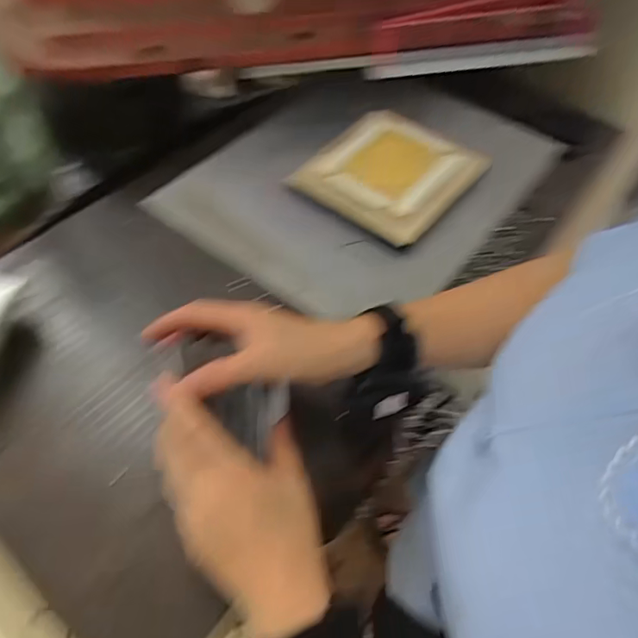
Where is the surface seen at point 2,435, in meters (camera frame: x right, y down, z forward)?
(-0.282, 0.104, 0.459)

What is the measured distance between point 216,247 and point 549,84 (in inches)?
21.93

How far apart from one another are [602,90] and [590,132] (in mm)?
62

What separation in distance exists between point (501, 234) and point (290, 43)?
35.1 centimetres

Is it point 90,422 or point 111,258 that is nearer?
point 90,422

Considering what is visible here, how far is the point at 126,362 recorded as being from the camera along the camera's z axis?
511 millimetres

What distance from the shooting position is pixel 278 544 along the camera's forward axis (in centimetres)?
31.0

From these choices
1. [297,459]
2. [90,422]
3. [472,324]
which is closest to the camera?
[297,459]

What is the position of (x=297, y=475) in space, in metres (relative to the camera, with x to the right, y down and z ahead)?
(-0.014, 0.106, 0.349)

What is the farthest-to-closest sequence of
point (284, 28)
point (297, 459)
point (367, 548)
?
point (367, 548)
point (284, 28)
point (297, 459)

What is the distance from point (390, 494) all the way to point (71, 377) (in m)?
0.974

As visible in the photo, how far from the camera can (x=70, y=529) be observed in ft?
1.567

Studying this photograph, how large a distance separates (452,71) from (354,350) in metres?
0.512

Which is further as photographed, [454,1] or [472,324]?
[454,1]

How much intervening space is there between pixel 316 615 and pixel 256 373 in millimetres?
156

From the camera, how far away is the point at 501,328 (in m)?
0.418

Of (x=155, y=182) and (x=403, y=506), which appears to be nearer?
(x=155, y=182)

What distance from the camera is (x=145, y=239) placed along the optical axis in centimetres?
54.1

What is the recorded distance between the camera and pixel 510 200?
63.7 centimetres

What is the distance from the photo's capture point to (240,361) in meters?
0.368

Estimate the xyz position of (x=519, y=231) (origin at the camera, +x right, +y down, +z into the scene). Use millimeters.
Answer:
(246, -107, 632)

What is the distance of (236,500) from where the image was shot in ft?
1.034

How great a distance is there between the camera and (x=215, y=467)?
0.319 meters
